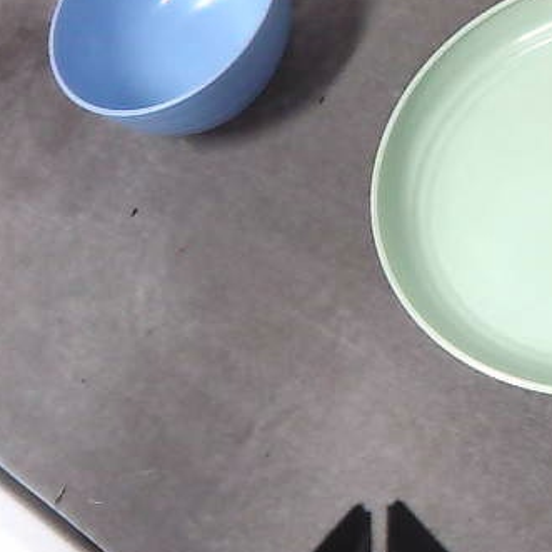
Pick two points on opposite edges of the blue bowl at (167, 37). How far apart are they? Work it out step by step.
Real size ≈ 12.6 cm
Edge pixels: (49, 42), (286, 42)
Size in the image = 286 - 49 = 237 px
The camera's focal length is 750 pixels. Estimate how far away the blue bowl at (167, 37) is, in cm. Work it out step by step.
Distance = focal length · real size / size in the image = 750 · 12.6 / 237 = 39.9 cm
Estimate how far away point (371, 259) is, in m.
0.367
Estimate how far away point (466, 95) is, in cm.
36.5
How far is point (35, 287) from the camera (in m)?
0.429
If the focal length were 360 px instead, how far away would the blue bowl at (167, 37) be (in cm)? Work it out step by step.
Distance = focal length · real size / size in the image = 360 · 12.6 / 237 = 19.1 cm
